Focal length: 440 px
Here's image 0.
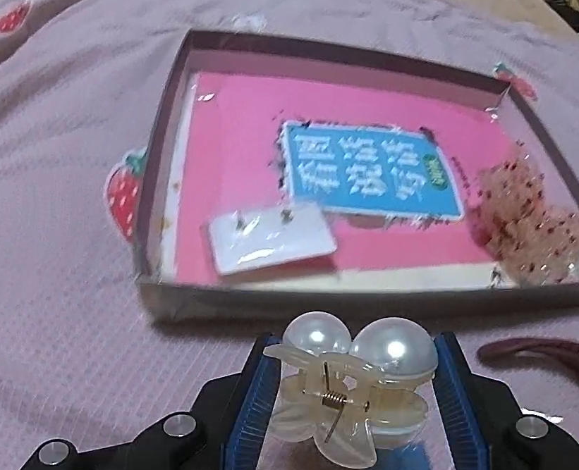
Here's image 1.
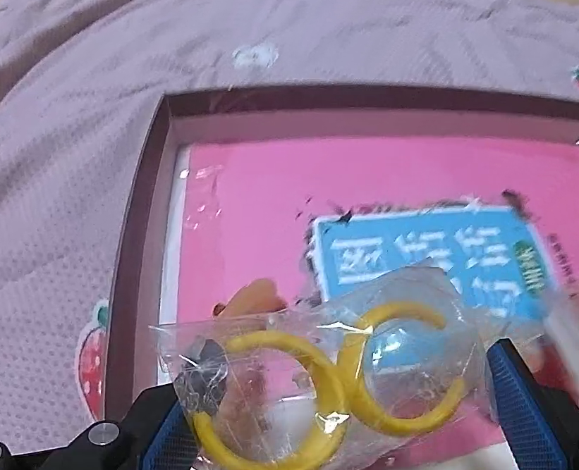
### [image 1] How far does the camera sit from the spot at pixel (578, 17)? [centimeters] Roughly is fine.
42 centimeters

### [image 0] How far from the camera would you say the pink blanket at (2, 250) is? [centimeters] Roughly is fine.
21 centimeters

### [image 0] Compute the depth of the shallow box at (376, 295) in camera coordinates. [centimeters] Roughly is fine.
20 centimeters

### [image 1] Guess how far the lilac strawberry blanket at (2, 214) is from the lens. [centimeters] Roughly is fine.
21 centimeters

